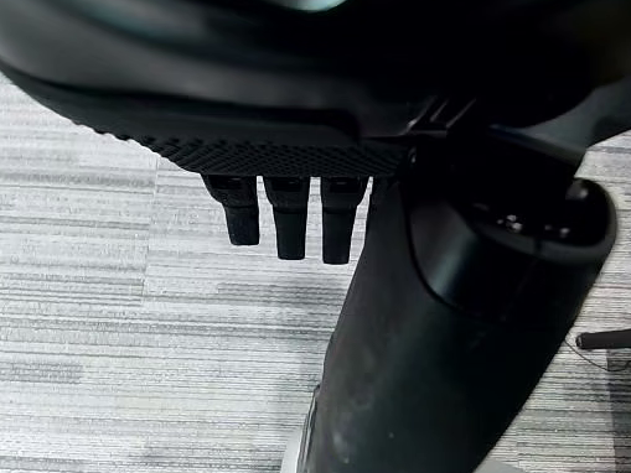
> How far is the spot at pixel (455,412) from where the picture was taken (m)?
0.059
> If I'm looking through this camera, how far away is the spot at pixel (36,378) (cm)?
52.2
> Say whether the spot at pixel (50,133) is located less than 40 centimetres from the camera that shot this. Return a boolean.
False
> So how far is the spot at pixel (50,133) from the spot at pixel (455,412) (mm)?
724
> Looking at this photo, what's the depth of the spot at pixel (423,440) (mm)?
66
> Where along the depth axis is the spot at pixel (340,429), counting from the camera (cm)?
7.9
